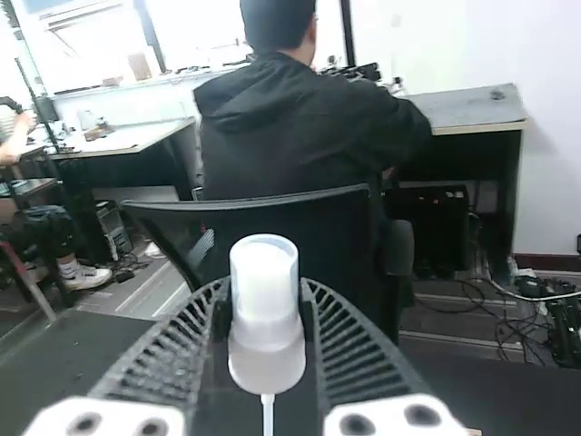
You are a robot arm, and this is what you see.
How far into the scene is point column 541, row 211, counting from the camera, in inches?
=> Depth: 61.9 in.
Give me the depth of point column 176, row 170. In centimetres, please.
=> Its depth is about 234.0 cm.
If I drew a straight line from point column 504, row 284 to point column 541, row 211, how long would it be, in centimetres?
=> It comes to 31.3 cm.
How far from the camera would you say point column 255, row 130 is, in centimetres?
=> 81.9 cm from the camera.
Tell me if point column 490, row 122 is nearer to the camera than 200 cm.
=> yep
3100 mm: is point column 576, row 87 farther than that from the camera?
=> nope
